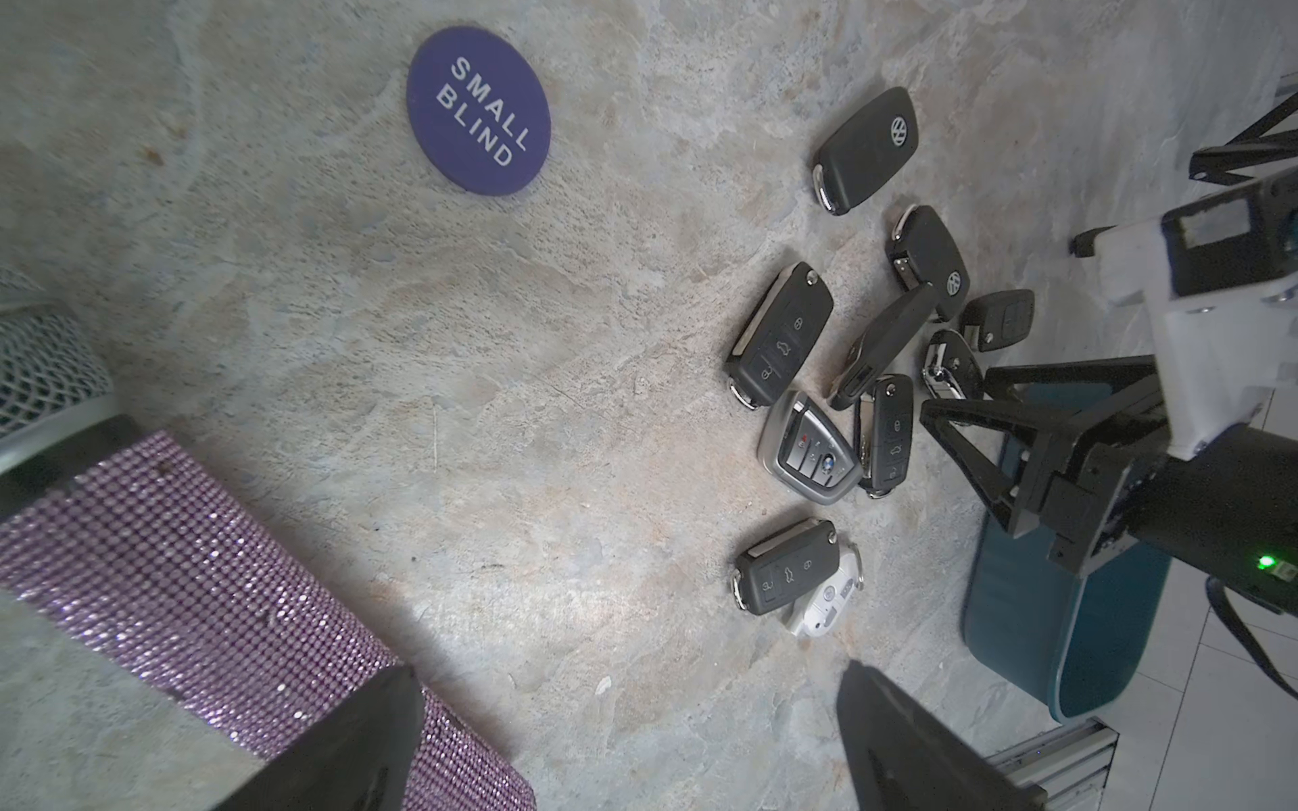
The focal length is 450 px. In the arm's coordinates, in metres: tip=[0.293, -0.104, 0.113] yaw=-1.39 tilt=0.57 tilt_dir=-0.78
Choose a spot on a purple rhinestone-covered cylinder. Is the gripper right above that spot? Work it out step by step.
Purple rhinestone-covered cylinder: pixel (176, 561)
Spot straight below the gripper: (516, 521)
Error right in the picture ~ -0.088 m
Error up in the picture ~ 0.018 m, ignoring height (the point only appears below the landing spot because of the viewpoint)
Picture right, in the arm's axes = (cos(yaw), sin(yaw)) = (cos(-1.39), sin(-1.39)) = (0.180, -0.984)
Picture up, in the arm's axes = (-sin(yaw), cos(yaw)) = (0.984, 0.180)
Move = error right * picture right + error up * picture up = -0.088 * (0.180, -0.984) + 0.018 * (0.984, 0.180) = (0.002, 0.090) m
New position = tip + move = (0.293, -0.104) + (0.002, 0.090) = (0.295, -0.014) m
Length of the move = sqrt(0.002**2 + 0.090**2) = 0.090 m
Lined up (within 0.02 m)? 0.090 >= 0.02, so no
